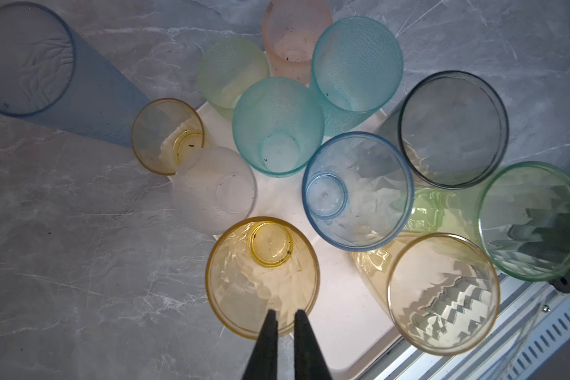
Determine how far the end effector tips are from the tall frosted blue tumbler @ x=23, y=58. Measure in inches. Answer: 11.4 in
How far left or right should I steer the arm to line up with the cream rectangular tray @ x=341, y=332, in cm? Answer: right: 7.5 cm
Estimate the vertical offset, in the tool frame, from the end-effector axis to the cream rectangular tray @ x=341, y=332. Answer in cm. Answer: down: 20.0 cm
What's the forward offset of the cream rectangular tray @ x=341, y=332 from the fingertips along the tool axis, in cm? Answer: 12.9 cm
